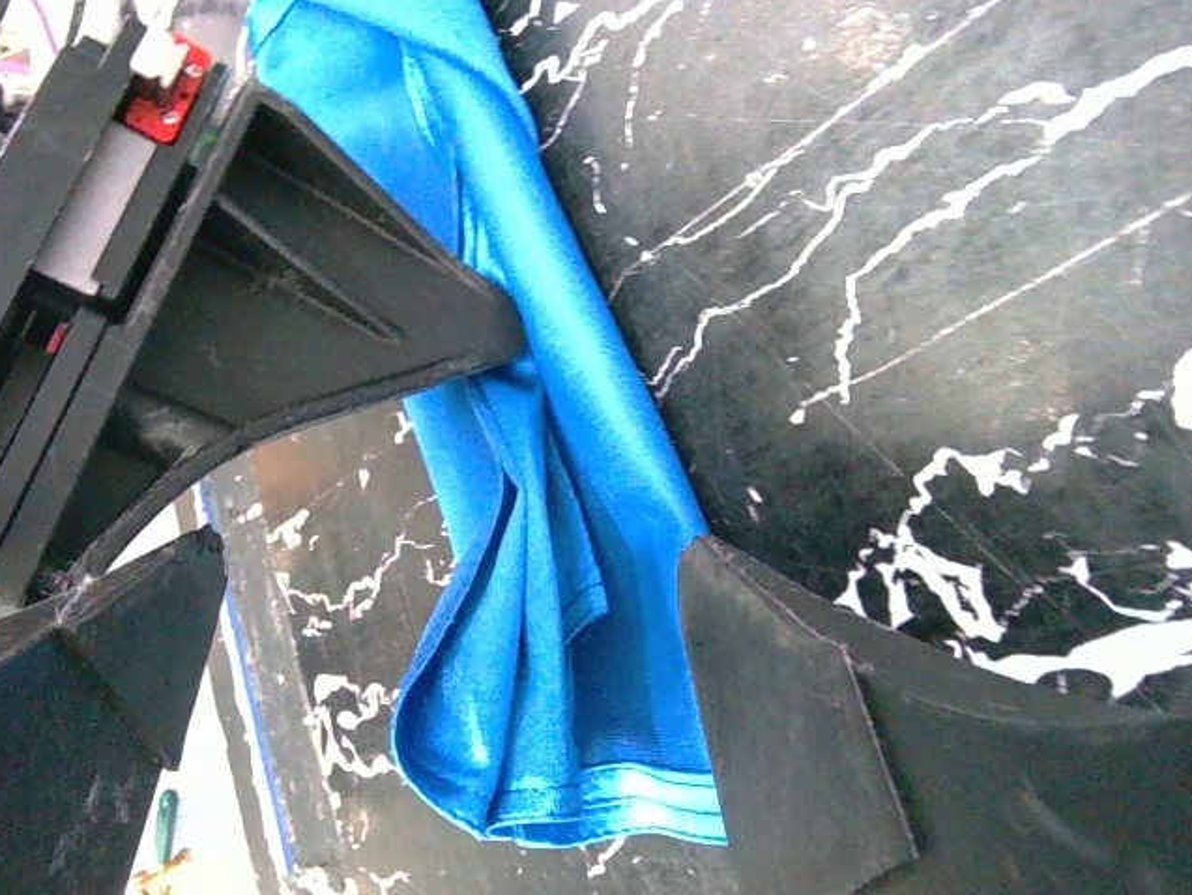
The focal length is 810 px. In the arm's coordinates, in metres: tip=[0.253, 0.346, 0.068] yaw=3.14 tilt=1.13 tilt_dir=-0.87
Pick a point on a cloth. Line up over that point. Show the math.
Cloth: at (549, 744)
Spot straight below the gripper: (609, 522)
Error right in the image ~ -0.003 m
Error up in the image ~ -0.047 m
Image right, in the arm's axes = (cos(yaw), sin(yaw)) = (cos(3.14), sin(3.14)) = (-1.000, 0.002)
Image up, in the arm's axes = (-sin(yaw), cos(yaw)) = (-0.002, -1.000)
Move = error right * image right + error up * image up = -0.003 * (-1.000, 0.002) + (-0.047) * (-0.002, -1.000) = (0.003, 0.047) m
New position = tip + move = (0.253, 0.346) + (0.003, 0.047) = (0.256, 0.393) m
Length of the move = sqrt(0.003**2 + 0.047**2) = 0.047 m
Lined up already (within 0.02 m)? 0.047 >= 0.02, so no
